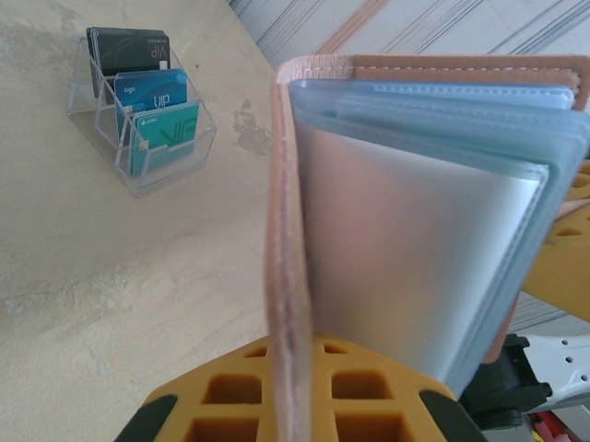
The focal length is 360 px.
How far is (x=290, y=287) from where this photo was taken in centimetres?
6.0

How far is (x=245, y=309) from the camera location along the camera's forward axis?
13.58 inches

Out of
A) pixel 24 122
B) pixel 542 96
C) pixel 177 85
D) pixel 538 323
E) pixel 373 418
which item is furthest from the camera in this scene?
pixel 538 323

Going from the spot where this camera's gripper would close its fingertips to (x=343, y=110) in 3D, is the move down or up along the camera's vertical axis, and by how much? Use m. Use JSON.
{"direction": "up", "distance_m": 0.059}

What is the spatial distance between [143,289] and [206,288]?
5.9cm

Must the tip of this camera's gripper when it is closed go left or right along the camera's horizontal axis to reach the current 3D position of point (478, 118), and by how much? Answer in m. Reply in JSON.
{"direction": "right", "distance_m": 0.039}

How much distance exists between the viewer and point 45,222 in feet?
0.834

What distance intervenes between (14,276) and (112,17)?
340mm

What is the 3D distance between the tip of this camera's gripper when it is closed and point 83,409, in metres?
0.194

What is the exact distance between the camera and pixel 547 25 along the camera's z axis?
539mm

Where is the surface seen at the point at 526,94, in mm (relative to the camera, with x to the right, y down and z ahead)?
(54, -28, 81)

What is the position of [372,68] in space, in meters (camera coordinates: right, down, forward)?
(0.020, -0.037, 0.089)

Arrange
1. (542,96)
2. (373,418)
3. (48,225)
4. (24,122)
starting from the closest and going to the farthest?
(373,418) → (542,96) → (48,225) → (24,122)

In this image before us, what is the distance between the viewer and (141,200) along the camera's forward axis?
1.059ft

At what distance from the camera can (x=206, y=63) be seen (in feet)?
1.717

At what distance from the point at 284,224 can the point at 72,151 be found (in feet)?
0.989

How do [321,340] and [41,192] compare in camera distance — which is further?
[41,192]

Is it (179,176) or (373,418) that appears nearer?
(373,418)

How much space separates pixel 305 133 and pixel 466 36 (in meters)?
0.649

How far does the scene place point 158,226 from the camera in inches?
12.66

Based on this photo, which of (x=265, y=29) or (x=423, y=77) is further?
(x=265, y=29)

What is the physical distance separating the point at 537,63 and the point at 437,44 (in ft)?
2.038

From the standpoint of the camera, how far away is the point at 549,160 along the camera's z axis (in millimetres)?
73

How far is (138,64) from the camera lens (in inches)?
12.78

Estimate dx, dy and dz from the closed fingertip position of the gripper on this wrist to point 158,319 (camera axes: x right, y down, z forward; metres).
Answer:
(-0.104, 0.044, 0.184)

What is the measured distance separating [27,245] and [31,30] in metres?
0.221

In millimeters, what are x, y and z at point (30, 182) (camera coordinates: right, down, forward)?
(-191, -26, 261)
